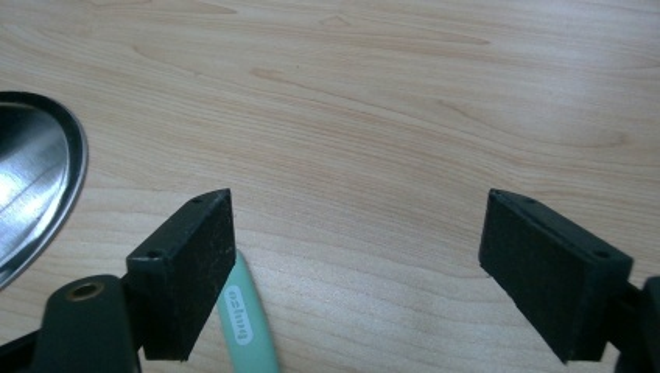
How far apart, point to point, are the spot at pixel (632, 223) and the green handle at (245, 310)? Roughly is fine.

0.18 metres

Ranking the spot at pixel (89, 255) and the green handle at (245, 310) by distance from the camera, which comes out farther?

the spot at pixel (89, 255)

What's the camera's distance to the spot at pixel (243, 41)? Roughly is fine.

0.23 metres

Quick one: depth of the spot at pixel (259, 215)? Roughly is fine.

0.17 metres

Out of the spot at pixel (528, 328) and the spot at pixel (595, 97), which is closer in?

the spot at pixel (528, 328)

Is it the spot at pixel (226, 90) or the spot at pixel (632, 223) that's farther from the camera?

the spot at pixel (226, 90)

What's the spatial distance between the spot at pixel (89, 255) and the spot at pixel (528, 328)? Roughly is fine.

0.20 metres

